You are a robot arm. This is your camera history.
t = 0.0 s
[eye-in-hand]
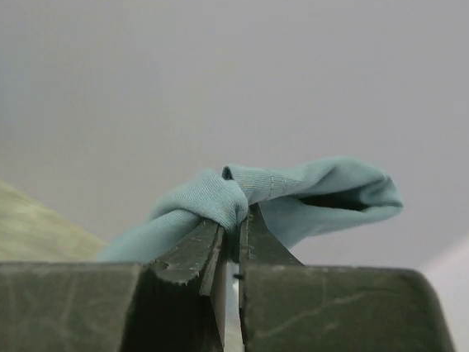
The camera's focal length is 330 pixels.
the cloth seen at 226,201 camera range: 4.8 inches.
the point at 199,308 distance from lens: 2.0 inches.
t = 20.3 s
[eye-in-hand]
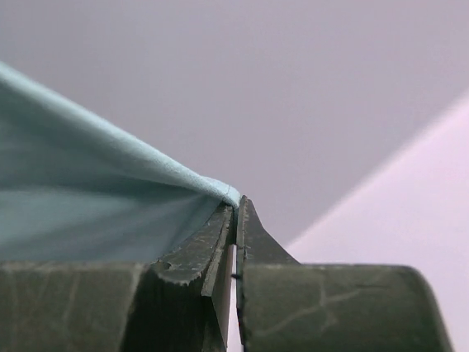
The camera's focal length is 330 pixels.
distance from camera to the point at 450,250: 19.5 inches.
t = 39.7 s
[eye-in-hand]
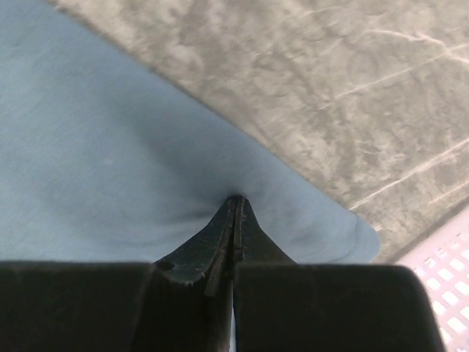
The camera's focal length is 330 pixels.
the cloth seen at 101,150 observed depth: 4.6 inches.
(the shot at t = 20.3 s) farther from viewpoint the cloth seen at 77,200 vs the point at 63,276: The cloth seen at 77,200.
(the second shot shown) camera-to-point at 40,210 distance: 5.9 inches.
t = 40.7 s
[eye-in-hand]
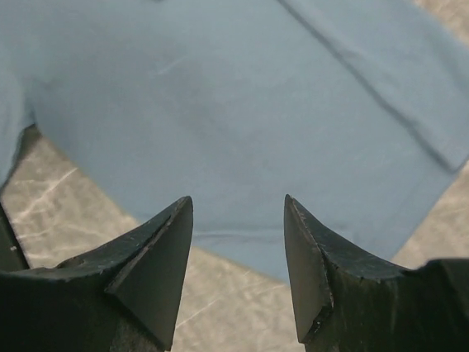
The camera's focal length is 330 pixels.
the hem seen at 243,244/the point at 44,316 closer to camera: The point at 44,316.
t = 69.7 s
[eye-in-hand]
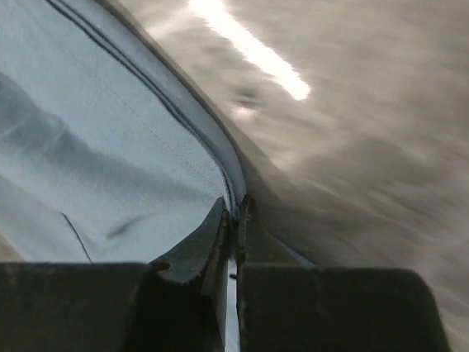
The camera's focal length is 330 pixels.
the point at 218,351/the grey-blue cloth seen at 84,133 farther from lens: The grey-blue cloth seen at 84,133.
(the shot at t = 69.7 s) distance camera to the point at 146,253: 7.8 inches.
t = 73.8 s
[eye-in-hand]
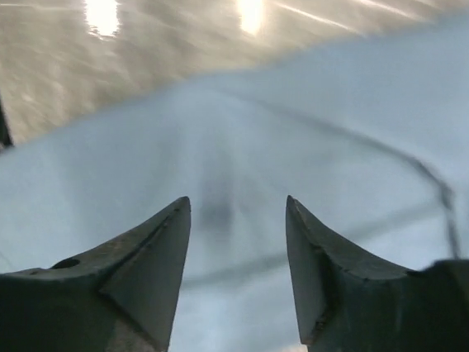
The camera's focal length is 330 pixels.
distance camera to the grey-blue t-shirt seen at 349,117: 9.7 inches.
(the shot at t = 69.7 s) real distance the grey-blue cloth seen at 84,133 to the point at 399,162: 6.2 inches.
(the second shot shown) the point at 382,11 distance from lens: 22.6 inches.
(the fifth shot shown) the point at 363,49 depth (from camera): 3.7 inches.
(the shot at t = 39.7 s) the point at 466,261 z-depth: 8.3 inches.
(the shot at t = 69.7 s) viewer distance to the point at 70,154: 7.5 inches.
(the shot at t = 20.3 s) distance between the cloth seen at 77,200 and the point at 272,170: 24.3 inches.
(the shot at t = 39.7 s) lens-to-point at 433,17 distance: 5.5 inches.
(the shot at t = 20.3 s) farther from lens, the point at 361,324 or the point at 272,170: The point at 272,170.
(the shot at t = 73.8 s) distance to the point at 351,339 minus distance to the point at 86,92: -6.1 inches.
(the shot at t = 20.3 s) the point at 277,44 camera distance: 24.8 inches.
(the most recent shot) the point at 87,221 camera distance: 10.0 inches.
